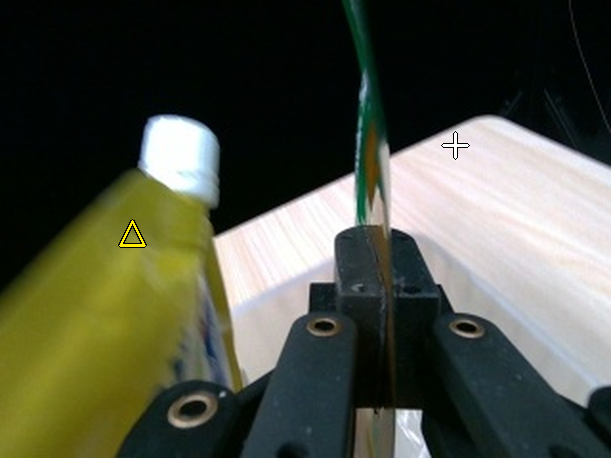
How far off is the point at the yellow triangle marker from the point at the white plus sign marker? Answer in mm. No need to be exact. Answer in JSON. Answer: {"estimate_mm": 402}
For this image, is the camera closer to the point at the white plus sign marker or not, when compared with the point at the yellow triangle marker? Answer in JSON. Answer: {"estimate": false}
